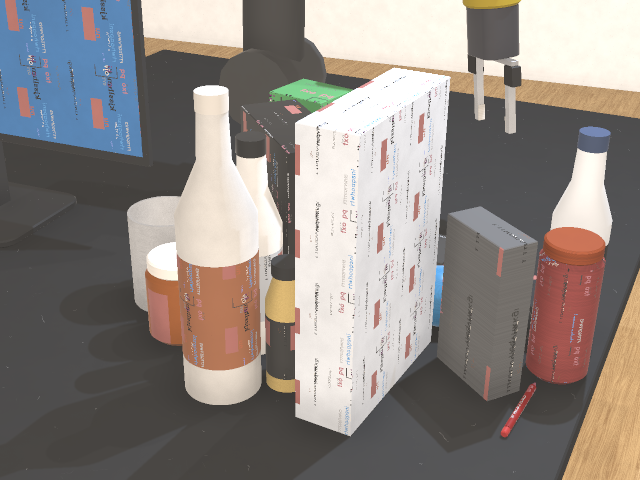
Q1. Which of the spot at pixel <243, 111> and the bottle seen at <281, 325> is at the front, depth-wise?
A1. the bottle seen at <281, 325>

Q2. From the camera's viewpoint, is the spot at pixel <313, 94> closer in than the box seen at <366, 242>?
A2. no

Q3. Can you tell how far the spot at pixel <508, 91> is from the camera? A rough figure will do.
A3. roughly 1106 millimetres

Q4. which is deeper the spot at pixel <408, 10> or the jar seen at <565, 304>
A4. the spot at pixel <408, 10>

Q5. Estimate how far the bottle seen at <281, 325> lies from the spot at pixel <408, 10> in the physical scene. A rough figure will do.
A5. roughly 3590 millimetres

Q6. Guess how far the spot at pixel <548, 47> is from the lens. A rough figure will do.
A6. roughly 4110 millimetres

